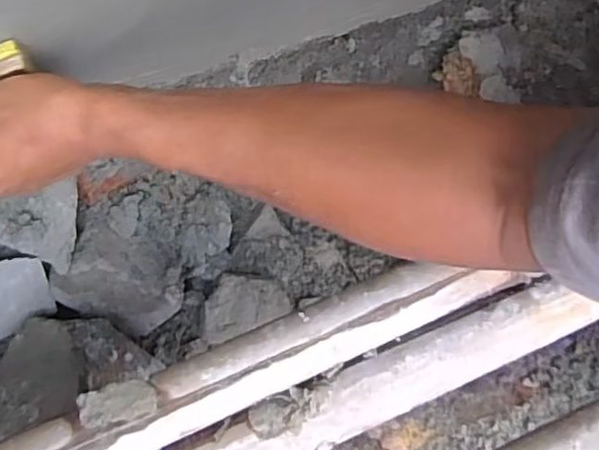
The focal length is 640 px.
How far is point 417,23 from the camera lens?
73.5 centimetres

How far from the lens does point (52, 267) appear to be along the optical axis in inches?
24.38

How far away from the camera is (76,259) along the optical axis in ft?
2.023

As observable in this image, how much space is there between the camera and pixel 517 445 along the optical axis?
1.663 ft

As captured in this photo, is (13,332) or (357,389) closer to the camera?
(357,389)

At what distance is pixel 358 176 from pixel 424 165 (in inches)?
1.10

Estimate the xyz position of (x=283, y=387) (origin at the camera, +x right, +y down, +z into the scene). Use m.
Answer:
(-0.015, 0.110, 0.475)

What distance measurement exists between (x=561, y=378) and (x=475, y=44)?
1.215 ft

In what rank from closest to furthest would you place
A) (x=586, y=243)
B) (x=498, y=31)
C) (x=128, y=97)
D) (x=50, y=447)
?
(x=586, y=243), (x=128, y=97), (x=50, y=447), (x=498, y=31)

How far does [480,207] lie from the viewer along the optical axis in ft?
0.928

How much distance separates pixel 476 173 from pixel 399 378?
0.790 ft

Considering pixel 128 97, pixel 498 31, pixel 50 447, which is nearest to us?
pixel 128 97

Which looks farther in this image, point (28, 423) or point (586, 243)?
point (28, 423)

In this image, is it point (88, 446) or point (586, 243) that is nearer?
point (586, 243)

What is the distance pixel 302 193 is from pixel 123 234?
1.341 feet

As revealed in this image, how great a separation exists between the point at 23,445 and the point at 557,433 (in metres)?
0.364

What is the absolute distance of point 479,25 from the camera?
0.766m

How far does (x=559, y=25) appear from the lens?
80.4cm

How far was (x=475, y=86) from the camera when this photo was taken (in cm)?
77.6

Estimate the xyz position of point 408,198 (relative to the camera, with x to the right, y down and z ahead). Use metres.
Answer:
(0.045, -0.013, 0.285)

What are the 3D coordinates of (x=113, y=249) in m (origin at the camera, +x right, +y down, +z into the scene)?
(-0.193, 0.025, 0.650)

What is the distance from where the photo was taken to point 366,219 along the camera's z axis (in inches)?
11.40

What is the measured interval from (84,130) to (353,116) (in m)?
0.138
